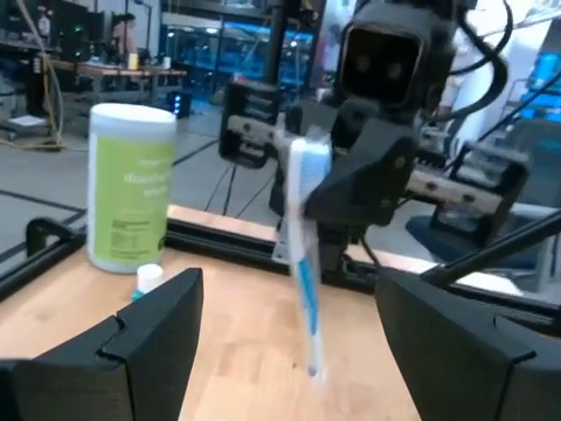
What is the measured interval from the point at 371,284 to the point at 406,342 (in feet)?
1.645

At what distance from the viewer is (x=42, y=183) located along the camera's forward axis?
284.3 cm

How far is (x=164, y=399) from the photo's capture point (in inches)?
2.93

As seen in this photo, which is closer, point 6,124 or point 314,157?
point 314,157

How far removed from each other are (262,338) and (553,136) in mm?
1915

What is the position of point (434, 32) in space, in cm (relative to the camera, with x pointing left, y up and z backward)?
(-8.4, 9.8, -21.4)

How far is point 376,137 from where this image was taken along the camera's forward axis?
209 mm

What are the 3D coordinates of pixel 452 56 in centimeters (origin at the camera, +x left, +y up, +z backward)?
(-10.2, 9.2, -23.3)

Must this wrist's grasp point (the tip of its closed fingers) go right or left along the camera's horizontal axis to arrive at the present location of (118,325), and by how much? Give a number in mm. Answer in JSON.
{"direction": "left", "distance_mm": 32}

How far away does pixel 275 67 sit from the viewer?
45.69 inches

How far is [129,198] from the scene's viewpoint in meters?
0.458

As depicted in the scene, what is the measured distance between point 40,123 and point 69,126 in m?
0.536

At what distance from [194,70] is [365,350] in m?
5.554

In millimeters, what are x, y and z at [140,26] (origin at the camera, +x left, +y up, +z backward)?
(1885, 2484, -4978)

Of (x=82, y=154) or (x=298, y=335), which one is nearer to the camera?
(x=298, y=335)

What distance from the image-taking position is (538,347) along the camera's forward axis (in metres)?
0.064

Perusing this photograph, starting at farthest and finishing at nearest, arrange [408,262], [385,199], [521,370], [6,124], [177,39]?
[177,39], [6,124], [408,262], [385,199], [521,370]

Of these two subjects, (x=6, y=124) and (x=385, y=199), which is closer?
(x=385, y=199)

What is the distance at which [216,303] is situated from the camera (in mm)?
481

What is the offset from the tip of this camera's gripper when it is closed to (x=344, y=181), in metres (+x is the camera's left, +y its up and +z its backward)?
(-0.028, 0.034, -0.074)

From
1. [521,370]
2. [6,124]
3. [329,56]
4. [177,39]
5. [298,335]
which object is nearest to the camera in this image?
[521,370]

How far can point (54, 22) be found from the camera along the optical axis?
12.405 feet

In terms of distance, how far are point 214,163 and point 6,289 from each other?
13.120 ft

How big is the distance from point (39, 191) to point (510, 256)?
9.932 ft

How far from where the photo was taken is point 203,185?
11.615 ft

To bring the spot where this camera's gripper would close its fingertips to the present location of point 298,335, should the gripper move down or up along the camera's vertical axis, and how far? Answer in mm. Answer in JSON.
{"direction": "down", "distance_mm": 128}

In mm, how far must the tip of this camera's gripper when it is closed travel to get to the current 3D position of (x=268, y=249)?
513
